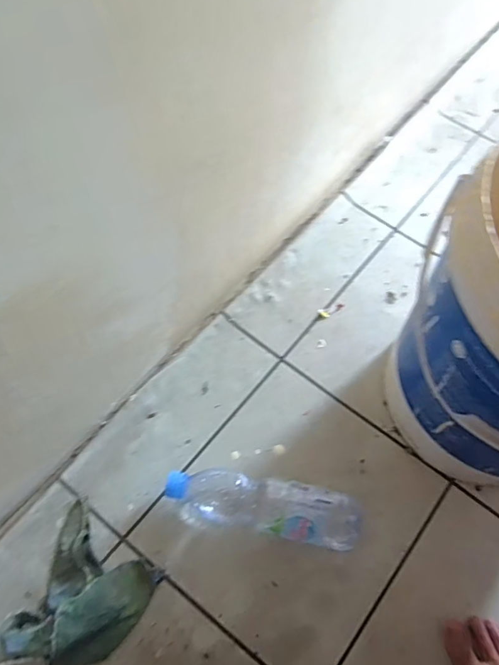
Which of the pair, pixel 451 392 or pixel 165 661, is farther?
pixel 165 661

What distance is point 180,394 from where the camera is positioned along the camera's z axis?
69.2cm

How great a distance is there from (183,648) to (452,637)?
0.315 m

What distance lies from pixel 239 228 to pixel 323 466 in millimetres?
340

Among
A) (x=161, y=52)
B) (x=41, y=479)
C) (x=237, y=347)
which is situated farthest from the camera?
(x=237, y=347)

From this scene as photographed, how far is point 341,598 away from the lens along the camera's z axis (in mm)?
572

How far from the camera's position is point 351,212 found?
33.59 inches

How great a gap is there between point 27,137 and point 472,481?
25.15 inches

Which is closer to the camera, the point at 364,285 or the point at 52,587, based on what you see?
the point at 52,587

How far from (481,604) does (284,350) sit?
0.417 metres

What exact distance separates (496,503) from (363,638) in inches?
9.74

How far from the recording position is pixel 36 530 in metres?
0.609

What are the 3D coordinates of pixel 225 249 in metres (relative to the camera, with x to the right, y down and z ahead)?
(-0.031, -0.110, 0.650)

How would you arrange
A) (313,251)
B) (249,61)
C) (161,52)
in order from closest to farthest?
(161,52)
(249,61)
(313,251)

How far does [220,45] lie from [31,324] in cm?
29.9

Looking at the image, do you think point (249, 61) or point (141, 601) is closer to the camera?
point (249, 61)

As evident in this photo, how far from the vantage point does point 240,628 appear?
22.38 inches

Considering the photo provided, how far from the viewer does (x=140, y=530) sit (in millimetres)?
619

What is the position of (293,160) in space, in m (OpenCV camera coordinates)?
(0.060, -0.230, 0.653)

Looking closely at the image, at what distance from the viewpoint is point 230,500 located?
1.891 ft

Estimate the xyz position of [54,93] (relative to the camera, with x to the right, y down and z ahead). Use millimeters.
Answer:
(-136, -167, 352)

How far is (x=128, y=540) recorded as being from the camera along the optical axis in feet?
2.009

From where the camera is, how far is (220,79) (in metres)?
0.463
